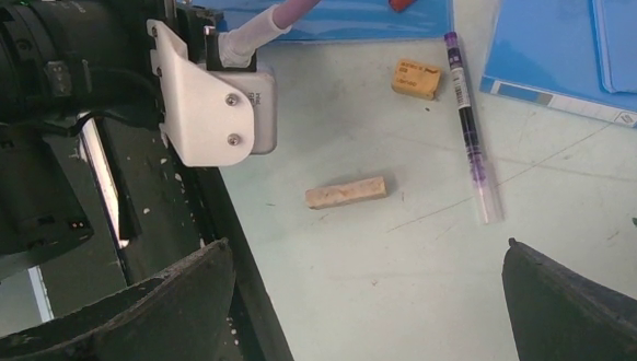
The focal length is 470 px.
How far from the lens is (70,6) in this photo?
231mm

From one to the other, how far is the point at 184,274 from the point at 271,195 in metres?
0.233

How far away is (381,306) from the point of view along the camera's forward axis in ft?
1.038

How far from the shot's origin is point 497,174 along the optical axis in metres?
0.320

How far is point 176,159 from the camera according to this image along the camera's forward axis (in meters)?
0.366

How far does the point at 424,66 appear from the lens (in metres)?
0.333

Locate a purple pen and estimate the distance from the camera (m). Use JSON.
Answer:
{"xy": [470, 127], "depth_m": 0.323}

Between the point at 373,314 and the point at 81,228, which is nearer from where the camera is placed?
the point at 81,228

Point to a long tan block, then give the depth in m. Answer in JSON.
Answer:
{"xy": [345, 190], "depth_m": 0.318}

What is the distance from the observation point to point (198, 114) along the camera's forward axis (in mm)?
222

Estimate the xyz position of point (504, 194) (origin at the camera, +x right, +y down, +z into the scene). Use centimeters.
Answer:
(12.9, 0.9, 31.6)

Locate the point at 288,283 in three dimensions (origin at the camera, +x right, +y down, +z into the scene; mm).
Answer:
(-20, 72, 332)

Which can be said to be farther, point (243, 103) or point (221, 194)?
point (221, 194)

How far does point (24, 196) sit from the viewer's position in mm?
200

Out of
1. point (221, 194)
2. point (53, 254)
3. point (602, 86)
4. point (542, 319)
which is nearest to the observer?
point (542, 319)

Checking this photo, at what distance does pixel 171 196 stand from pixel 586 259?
296mm

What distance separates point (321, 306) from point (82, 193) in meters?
0.198

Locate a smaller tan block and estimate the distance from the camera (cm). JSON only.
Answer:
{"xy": [417, 78], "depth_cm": 33.2}

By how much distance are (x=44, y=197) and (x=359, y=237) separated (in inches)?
7.48

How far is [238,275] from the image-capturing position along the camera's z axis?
343 millimetres
